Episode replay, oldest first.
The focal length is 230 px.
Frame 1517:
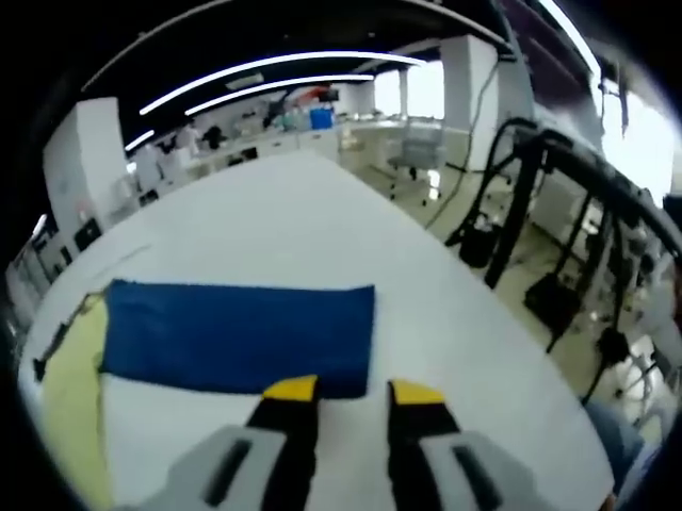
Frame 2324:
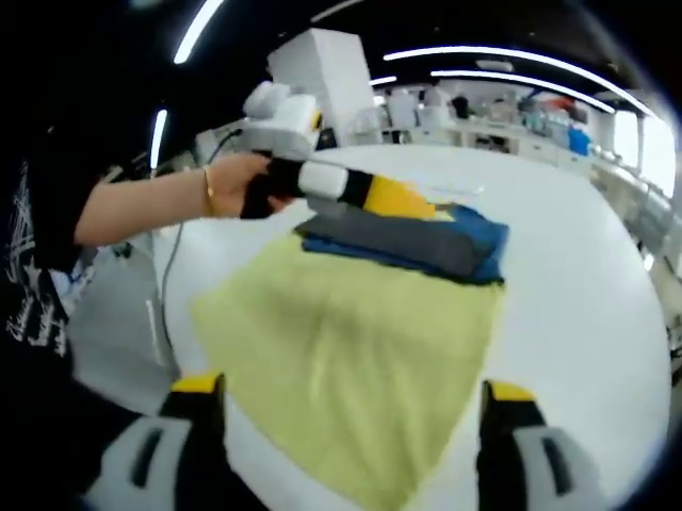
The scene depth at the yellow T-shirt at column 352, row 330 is 8.3 inches.
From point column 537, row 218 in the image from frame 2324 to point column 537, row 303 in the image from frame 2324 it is 9.3 inches.
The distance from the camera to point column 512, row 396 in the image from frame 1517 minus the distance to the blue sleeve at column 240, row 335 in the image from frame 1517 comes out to -1.9 inches.
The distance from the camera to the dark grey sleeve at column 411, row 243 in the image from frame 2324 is 11.7 inches.
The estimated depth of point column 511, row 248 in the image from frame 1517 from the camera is 13.5 inches.
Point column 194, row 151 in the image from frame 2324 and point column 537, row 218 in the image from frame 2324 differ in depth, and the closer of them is point column 537, row 218 in the image from frame 2324.
